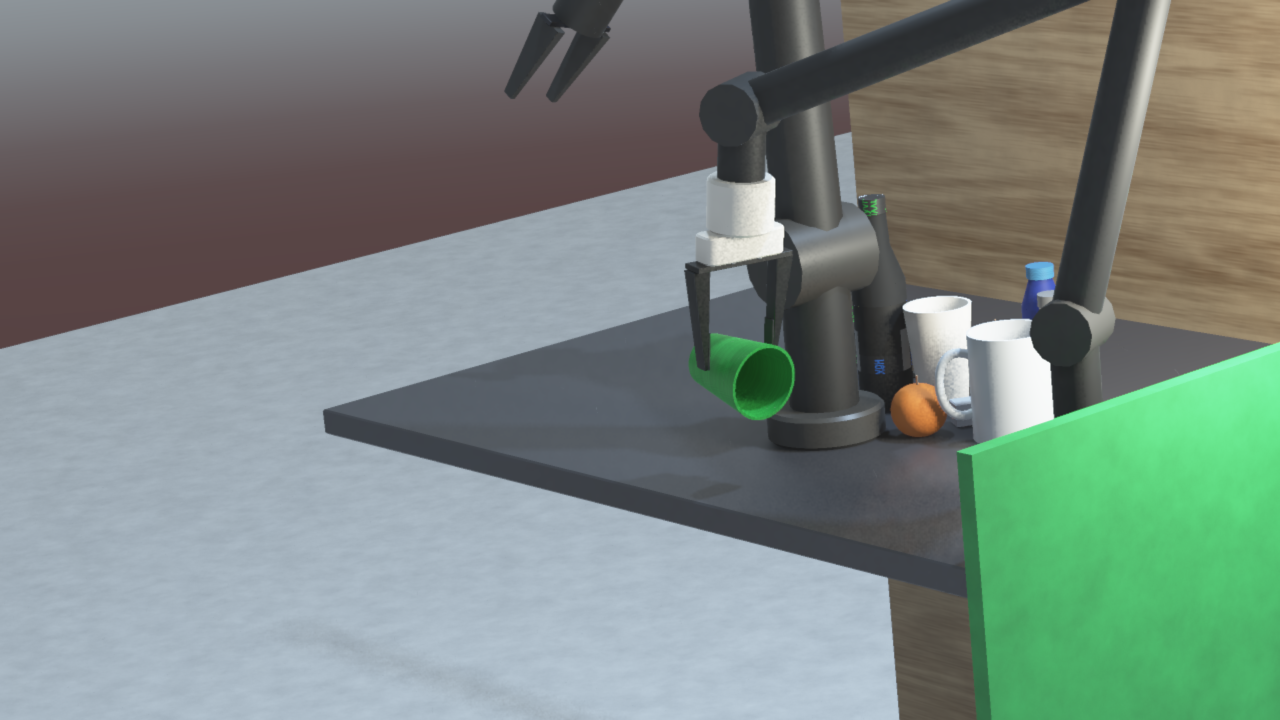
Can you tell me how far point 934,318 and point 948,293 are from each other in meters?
0.574

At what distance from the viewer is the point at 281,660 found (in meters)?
5.851

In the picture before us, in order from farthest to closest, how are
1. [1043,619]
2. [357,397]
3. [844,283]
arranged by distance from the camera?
[357,397]
[844,283]
[1043,619]

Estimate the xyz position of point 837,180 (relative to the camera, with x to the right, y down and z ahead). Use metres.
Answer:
(0.207, -0.188, 3.696)

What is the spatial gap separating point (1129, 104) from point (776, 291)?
457 mm

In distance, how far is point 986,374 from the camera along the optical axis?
11.978ft

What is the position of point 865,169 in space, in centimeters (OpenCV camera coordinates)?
(29.2, -24.7, 456.9)

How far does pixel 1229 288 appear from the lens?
4.122 metres

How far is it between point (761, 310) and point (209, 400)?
3441mm

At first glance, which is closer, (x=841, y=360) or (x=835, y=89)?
(x=835, y=89)

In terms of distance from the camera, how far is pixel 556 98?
4116 millimetres

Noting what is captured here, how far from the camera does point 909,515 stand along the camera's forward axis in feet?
11.351

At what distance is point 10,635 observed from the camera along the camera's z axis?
20.096ft

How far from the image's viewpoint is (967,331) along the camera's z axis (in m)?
3.686

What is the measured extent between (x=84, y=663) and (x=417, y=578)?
0.627 metres

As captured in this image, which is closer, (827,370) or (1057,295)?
(1057,295)

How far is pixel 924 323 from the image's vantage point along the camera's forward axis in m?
3.787
